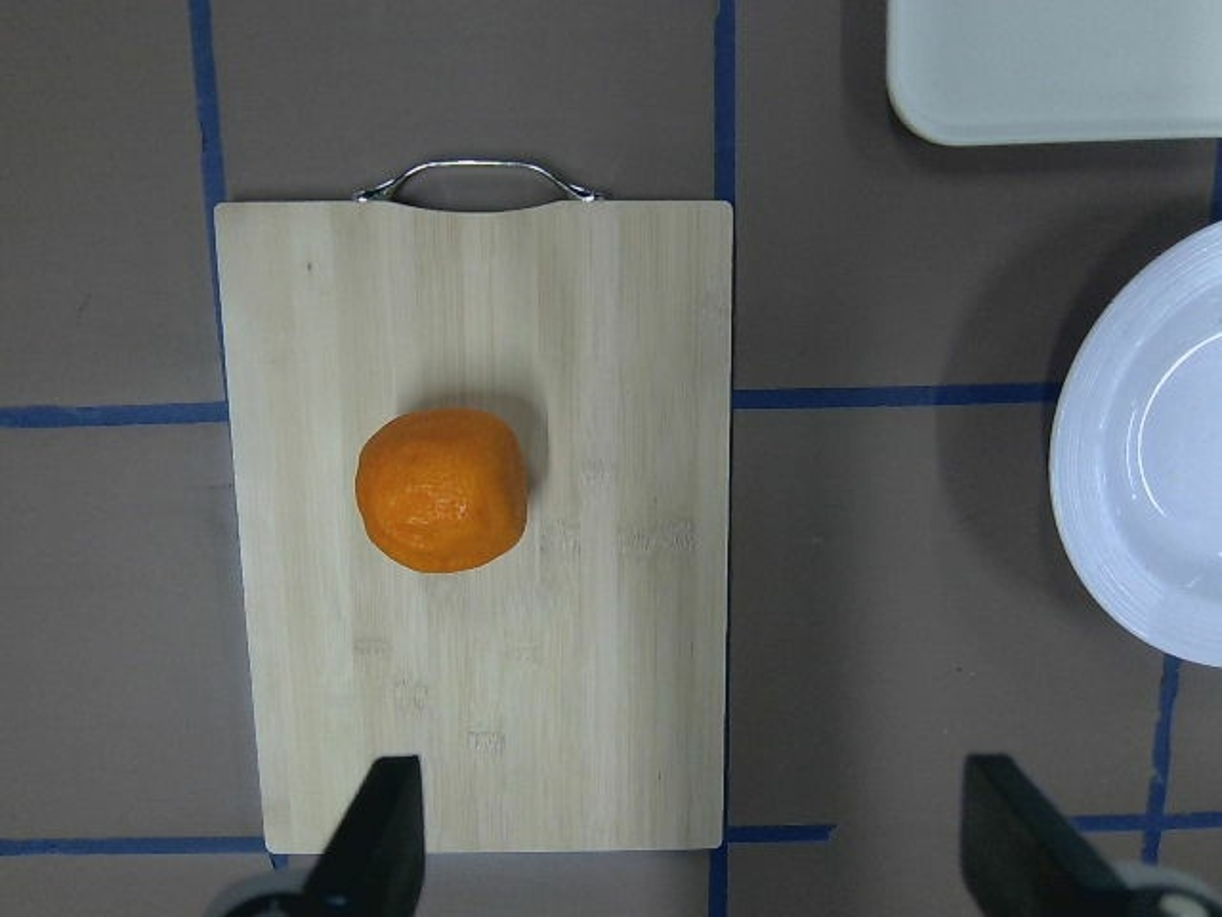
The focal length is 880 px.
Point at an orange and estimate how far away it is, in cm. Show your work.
Position in the image: (440, 472)
Opposite edges: (356, 490), (526, 490)
Apparent size = 526 - 356 = 170 px
Actual size ≈ 7.2 cm
Depth = focal length × actual size / apparent size = 880 × 7.2 / 170 = 37.3 cm
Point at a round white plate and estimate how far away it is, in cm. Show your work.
Position in the image: (1135, 467)
Opposite edges: (1136, 277), (1136, 633)
Apparent size = 633 - 277 = 356 px
Actual size ≈ 17.0 cm
Depth = focal length × actual size / apparent size = 880 × 17.0 / 356 = 42.0 cm
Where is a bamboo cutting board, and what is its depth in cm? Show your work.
Position in the image: (548, 679)
Opposite edges: (473, 214), (473, 849)
Apparent size = 849 - 214 = 635 px
Actual size ≈ 32.4 cm
Depth = focal length × actual size / apparent size = 880 × 32.4 / 635 = 44.9 cm
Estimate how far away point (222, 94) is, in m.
0.40
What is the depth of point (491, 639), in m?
0.45
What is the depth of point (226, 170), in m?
0.41
